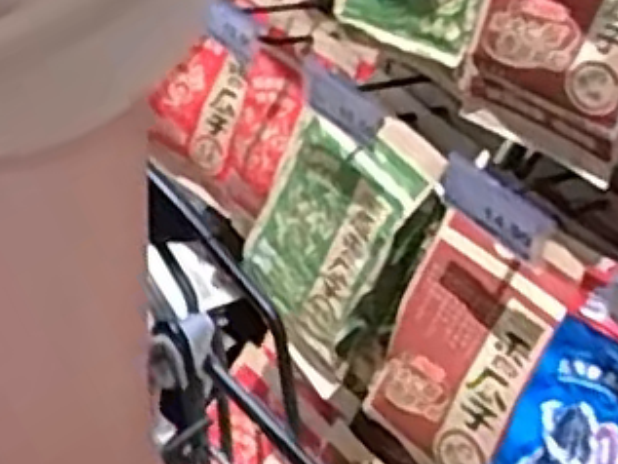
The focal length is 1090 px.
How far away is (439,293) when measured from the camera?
0.91 metres

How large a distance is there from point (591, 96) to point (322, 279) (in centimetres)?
34.4

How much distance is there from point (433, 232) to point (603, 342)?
0.610 feet

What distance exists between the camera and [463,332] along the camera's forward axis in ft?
2.91

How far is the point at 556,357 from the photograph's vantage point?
2.628ft

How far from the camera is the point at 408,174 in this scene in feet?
3.02

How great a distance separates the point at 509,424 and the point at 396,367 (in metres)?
0.12

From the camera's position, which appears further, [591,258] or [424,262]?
[424,262]

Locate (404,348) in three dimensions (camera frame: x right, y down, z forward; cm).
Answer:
(8.2, 9.9, 93.9)

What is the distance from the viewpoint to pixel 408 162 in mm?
921

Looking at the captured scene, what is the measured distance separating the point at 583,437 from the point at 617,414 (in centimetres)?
3.1

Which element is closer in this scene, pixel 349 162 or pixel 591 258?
pixel 591 258

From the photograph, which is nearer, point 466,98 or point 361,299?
point 466,98

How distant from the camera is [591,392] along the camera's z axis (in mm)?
785

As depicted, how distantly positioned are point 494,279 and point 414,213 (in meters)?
0.09

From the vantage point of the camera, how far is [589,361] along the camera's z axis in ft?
2.58

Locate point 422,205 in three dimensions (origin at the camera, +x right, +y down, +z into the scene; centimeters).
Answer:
(9.4, -2.2, 90.8)

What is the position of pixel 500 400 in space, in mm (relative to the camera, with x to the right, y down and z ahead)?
(148, 130, 849)

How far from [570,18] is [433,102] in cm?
26.6

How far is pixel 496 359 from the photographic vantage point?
85.7 cm

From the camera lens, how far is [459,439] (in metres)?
0.88
